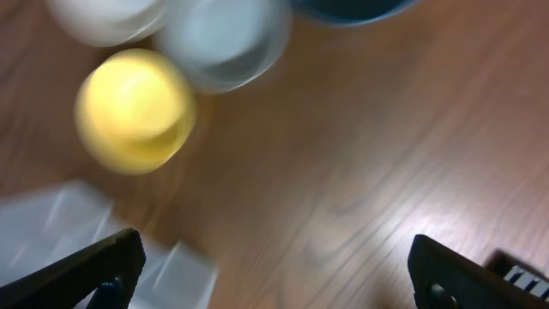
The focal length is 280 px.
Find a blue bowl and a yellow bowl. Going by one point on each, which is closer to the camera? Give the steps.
Blue bowl: pixel (346, 13), depth ≈ 28.2 cm
Yellow bowl: pixel (134, 112), depth ≈ 34.2 cm
Comparison: 28.2 < 34.2
Answer: blue bowl
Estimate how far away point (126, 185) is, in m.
0.366
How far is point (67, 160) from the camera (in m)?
0.368
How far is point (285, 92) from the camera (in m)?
0.317
